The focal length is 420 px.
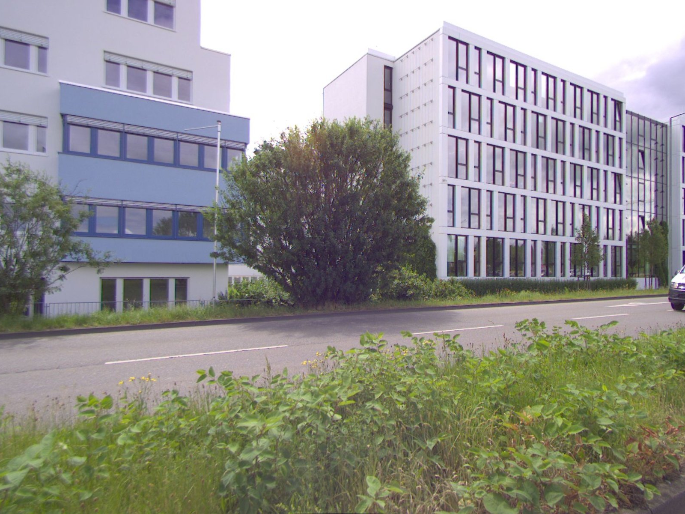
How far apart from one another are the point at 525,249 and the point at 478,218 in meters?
5.94

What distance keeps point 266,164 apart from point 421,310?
20.8 feet

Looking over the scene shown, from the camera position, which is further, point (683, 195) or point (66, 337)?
point (683, 195)

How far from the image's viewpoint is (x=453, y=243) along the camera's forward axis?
3138cm

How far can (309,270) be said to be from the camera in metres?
12.8

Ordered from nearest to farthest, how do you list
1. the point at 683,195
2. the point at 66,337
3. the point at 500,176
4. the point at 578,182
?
the point at 66,337 → the point at 500,176 → the point at 578,182 → the point at 683,195

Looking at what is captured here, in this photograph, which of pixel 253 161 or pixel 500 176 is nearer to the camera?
pixel 253 161

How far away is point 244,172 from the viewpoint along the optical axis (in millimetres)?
11834

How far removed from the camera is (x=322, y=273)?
12.7 m

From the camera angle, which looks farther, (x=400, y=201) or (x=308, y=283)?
(x=400, y=201)

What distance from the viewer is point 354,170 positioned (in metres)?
12.8

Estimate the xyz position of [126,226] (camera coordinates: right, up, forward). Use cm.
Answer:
(-1077, 145, 2101)

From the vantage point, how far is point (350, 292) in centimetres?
1410

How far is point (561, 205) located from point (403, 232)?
30.5 m

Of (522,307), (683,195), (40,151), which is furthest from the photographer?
(683,195)

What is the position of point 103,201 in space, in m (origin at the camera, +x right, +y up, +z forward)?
(-11.54, 2.55, 20.39)

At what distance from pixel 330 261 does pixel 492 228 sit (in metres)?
23.0

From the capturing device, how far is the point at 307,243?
42.3 feet

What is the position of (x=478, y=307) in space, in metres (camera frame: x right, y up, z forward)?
(4.58, -1.64, 14.18)

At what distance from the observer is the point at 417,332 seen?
917 cm

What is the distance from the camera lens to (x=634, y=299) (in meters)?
17.7

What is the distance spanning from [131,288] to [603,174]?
4282 centimetres

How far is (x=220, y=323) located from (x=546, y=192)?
113 feet
